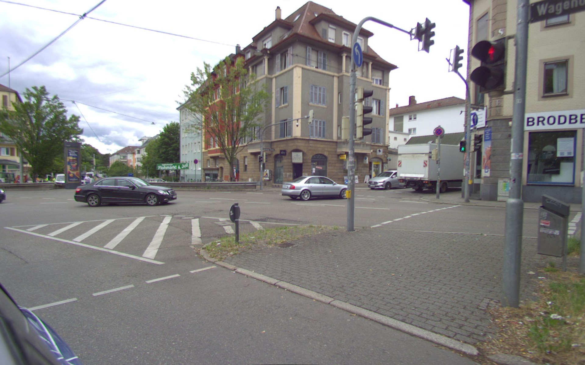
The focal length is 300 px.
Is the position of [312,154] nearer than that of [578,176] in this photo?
No

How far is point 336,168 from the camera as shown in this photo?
31.6 metres

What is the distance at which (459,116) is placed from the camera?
52.8 m

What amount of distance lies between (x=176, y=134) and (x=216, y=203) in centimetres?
5404

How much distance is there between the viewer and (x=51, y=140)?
108 ft

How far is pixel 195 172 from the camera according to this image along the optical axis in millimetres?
53595

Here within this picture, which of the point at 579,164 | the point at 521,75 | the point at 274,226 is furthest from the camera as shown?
the point at 579,164

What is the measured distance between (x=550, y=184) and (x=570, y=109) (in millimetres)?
3402

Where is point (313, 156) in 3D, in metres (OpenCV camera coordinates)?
(2.48, -2.38, 29.80)

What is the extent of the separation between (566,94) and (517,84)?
15145 millimetres

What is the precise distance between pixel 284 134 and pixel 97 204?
19.2 m

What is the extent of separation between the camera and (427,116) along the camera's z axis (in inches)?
2273

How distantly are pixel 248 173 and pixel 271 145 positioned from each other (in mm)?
6300

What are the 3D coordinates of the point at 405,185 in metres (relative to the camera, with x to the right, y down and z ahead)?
(8.60, 0.29, 22.23)

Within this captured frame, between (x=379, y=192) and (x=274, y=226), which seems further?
(x=379, y=192)

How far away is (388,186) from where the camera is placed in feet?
80.9

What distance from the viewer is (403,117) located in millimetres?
62061

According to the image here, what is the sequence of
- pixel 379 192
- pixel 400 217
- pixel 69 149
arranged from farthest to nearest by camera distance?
pixel 69 149
pixel 379 192
pixel 400 217

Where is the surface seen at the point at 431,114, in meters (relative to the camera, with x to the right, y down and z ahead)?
(26.88, -12.18, 56.93)

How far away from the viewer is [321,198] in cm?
1733

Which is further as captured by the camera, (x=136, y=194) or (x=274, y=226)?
(x=136, y=194)

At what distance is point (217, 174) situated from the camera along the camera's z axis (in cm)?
4497

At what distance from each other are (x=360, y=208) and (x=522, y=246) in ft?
25.7
